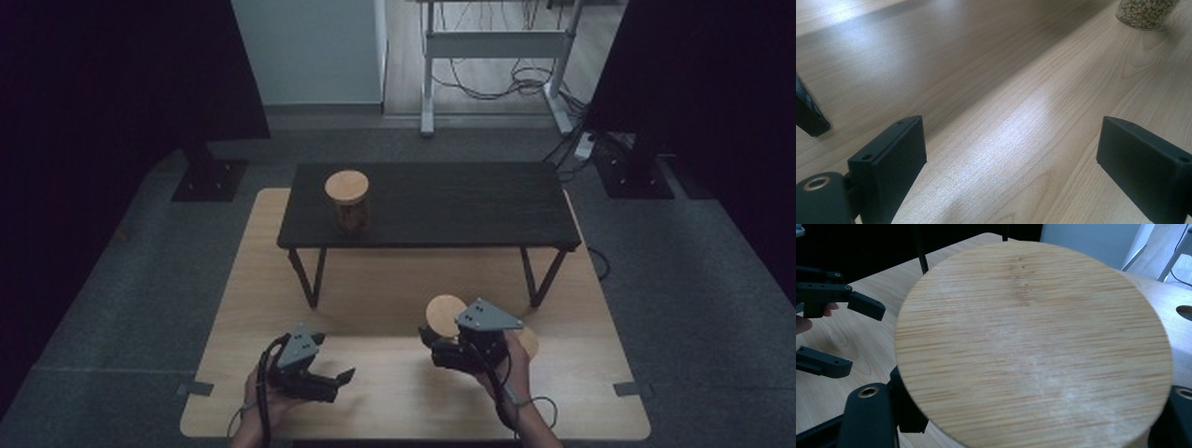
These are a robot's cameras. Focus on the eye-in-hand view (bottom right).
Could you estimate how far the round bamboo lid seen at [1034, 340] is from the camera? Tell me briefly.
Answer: Somewhere near 66mm.
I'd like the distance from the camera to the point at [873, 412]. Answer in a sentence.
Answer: I'd estimate 64mm.
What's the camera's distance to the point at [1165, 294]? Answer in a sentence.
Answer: The camera is 379mm from the point at [1165, 294].
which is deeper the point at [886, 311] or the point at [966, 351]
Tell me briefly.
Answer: Looks like the point at [886, 311].
